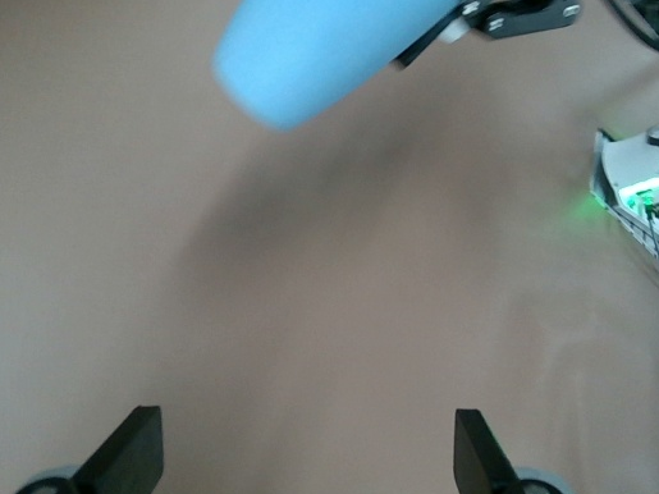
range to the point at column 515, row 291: 72.1 cm
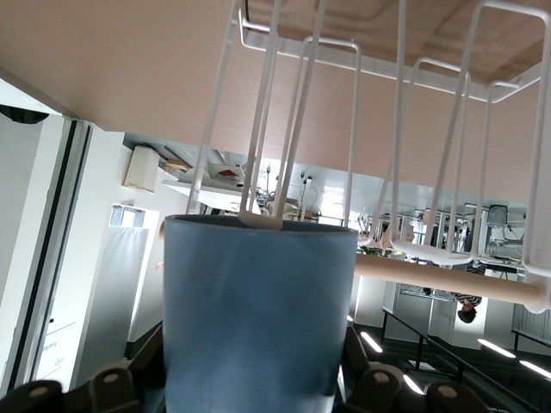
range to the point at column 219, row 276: 9.7 cm
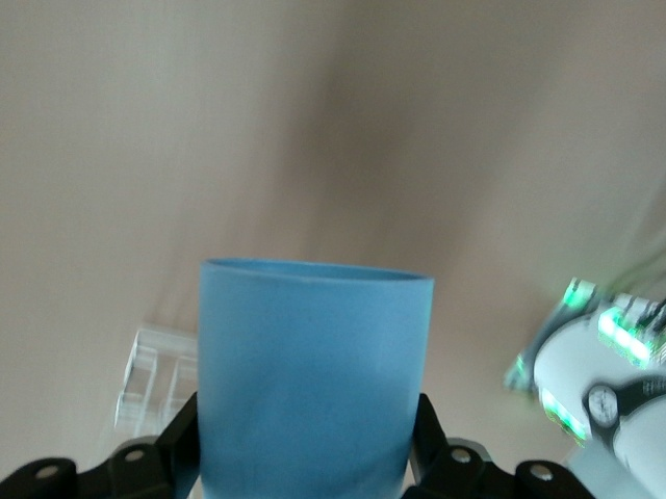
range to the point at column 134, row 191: 39.5 cm
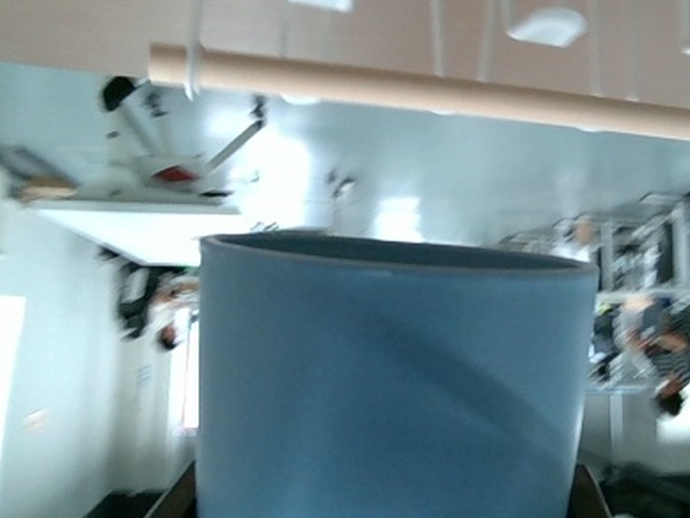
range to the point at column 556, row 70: 66.1 cm
